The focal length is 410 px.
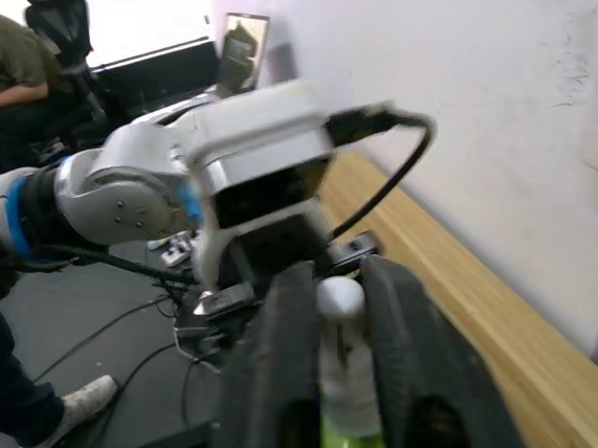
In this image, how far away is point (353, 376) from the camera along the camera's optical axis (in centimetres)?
10.0

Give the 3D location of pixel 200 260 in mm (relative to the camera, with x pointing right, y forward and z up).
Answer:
(-43, 181, -16)

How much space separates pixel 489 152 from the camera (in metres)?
0.412

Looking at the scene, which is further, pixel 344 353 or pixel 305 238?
pixel 305 238

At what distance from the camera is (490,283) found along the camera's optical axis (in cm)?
42.7

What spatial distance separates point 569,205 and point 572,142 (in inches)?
2.24

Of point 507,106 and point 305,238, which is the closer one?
point 305,238

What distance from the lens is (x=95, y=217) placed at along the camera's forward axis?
0.236m

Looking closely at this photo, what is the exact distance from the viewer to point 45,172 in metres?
0.254

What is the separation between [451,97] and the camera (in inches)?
17.31

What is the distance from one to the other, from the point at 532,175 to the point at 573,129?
7.0 cm

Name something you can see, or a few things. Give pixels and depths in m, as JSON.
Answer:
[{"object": "bottle", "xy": [342, 361], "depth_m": 0.096}]

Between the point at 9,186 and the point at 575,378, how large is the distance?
0.443m

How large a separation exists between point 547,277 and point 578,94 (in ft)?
0.621

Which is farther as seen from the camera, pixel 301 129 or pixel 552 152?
pixel 552 152

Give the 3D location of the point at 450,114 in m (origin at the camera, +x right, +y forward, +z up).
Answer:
(0.171, 0.453, 0.122)

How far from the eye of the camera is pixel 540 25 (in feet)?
0.976

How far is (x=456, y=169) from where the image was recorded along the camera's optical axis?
19.18 inches
